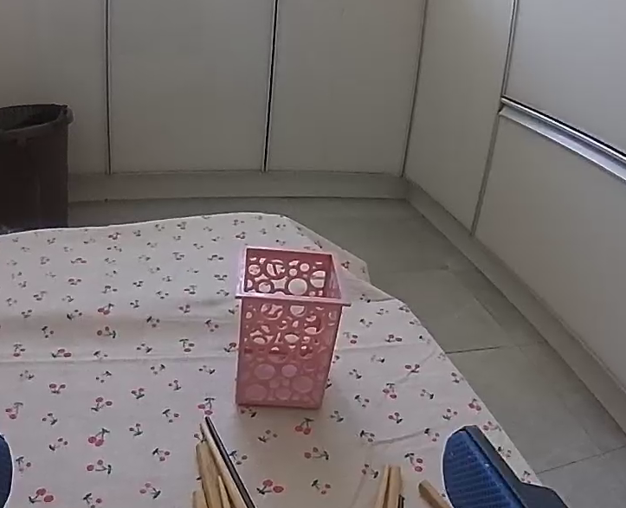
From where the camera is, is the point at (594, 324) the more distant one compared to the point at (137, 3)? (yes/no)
no

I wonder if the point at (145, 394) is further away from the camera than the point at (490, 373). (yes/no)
no

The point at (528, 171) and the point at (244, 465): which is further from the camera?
the point at (528, 171)

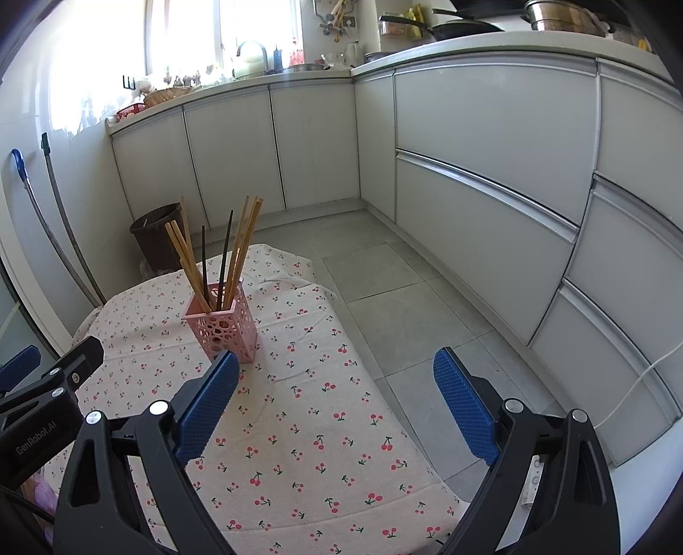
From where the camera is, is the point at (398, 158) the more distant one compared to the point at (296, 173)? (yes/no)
no

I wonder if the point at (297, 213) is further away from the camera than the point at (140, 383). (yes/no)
yes

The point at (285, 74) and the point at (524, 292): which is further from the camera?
the point at (285, 74)

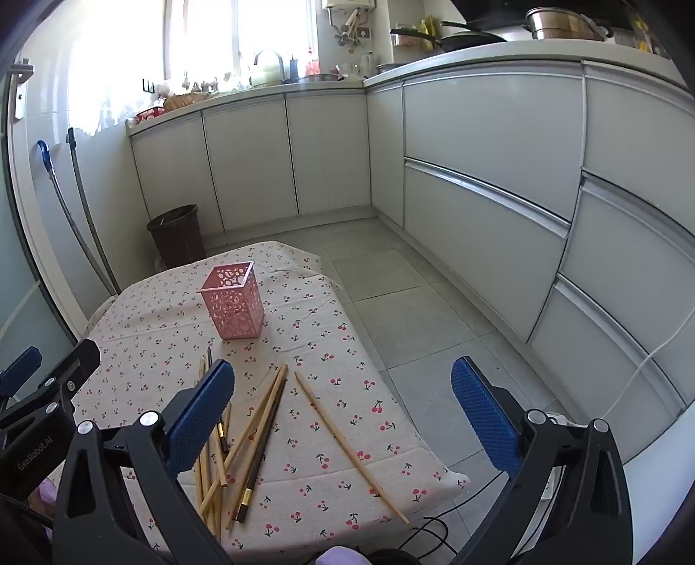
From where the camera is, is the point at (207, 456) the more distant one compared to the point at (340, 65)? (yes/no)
no

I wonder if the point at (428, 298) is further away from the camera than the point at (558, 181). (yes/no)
yes

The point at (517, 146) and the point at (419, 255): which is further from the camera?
the point at (419, 255)

